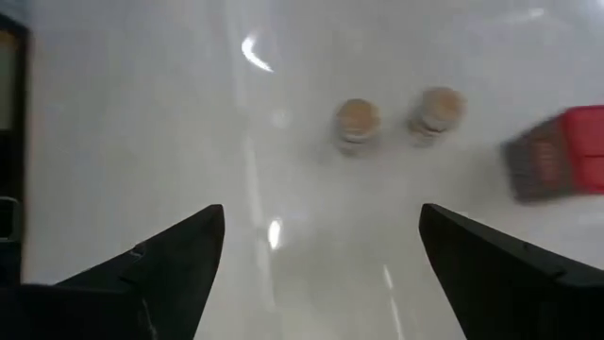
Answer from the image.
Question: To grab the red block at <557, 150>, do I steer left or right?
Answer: right

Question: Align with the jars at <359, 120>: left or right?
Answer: right

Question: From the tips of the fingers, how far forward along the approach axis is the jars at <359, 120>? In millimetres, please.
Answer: approximately 161 mm

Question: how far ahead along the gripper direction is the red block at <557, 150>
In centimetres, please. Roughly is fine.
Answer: approximately 13 cm

